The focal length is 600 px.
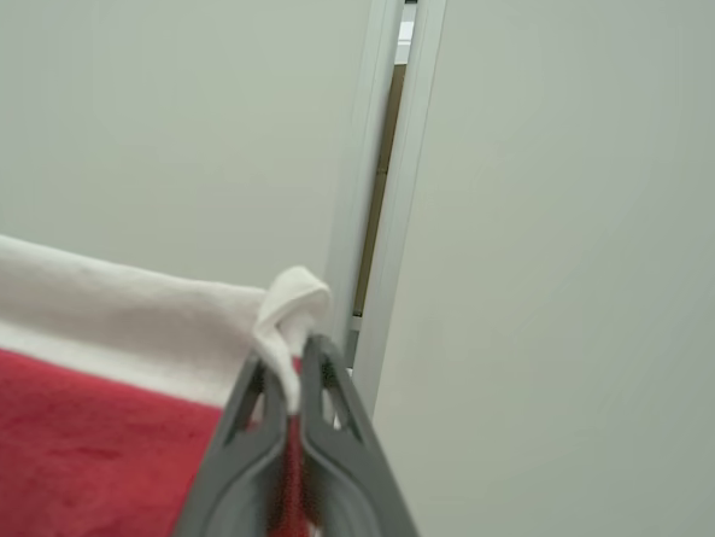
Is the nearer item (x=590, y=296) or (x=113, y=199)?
(x=590, y=296)

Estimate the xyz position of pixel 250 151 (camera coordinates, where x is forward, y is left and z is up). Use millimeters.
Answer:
(729, 132, 144)

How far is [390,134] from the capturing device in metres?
0.704

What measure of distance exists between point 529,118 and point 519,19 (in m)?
0.112

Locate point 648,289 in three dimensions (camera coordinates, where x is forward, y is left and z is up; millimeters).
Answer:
(613, -278, -22)

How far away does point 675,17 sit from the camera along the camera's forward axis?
0.653 meters

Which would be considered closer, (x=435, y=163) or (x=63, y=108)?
(x=435, y=163)

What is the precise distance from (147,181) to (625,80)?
0.557m

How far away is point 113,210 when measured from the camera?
29.86 inches

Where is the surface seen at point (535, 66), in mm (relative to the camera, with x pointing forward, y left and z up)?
(672, -187, 212)

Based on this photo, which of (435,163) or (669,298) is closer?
(669,298)

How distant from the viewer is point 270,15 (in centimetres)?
74.6

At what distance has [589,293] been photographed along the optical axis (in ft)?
2.041

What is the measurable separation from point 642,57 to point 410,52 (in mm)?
234

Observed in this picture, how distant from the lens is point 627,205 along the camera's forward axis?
0.632 meters

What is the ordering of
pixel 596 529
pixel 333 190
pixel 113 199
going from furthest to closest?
pixel 113 199, pixel 333 190, pixel 596 529

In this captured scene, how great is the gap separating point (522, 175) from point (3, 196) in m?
0.694

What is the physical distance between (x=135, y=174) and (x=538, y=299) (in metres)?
0.515

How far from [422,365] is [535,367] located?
11.1 centimetres

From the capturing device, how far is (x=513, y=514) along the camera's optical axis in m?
0.599

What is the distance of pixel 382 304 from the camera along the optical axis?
0.663 metres

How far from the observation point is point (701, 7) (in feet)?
2.133

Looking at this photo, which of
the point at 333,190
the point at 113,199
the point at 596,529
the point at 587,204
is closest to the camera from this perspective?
the point at 596,529
